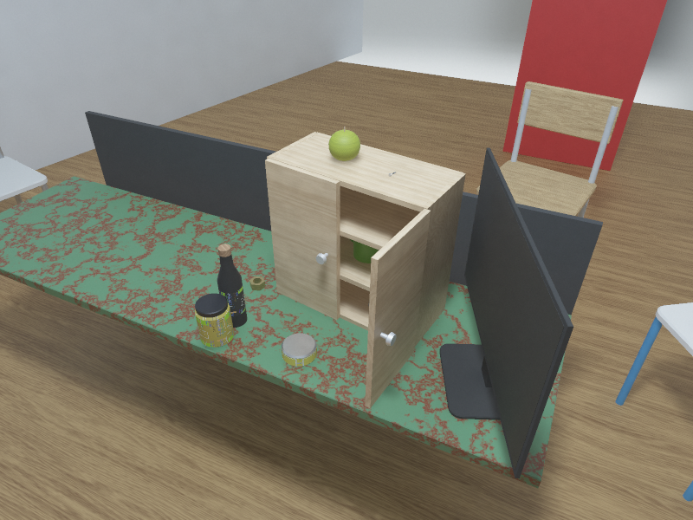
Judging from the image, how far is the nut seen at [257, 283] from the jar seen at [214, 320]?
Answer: 0.25 meters
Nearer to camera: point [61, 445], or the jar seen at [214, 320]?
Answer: the jar seen at [214, 320]
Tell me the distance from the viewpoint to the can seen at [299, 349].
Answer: 1.23 meters
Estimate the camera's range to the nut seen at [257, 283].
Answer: 1.46 meters
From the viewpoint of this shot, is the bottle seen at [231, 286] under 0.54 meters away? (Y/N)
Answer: N
